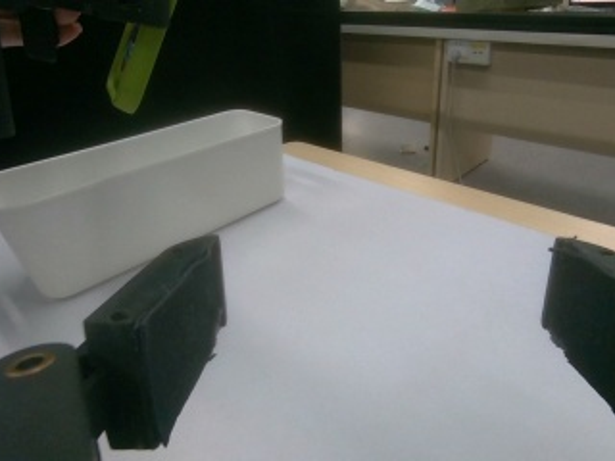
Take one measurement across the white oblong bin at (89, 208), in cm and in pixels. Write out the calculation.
True size ≈ 25.6 cm
Edge pixels: (6, 240), (281, 168)
Size in the image = sqrt((281 - 6)^2 + (240 - 168)^2) = 284 px
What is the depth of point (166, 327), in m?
0.070
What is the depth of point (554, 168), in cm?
226.5
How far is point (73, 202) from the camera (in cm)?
32.9
